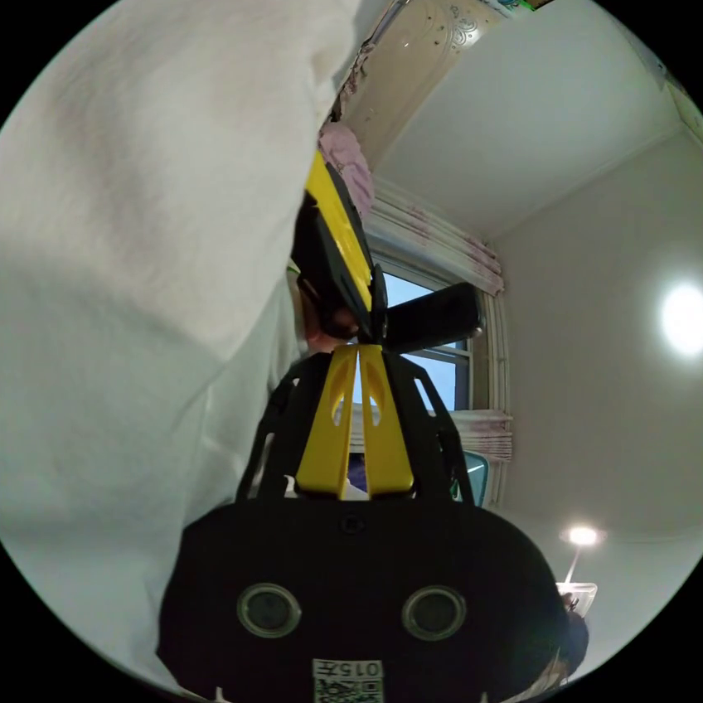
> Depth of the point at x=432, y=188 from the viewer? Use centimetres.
272.0
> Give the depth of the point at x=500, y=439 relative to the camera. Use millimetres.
2655
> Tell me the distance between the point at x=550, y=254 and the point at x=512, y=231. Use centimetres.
93.9
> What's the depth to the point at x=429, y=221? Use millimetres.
2783
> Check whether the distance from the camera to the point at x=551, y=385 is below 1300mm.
No
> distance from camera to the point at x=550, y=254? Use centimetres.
229.3
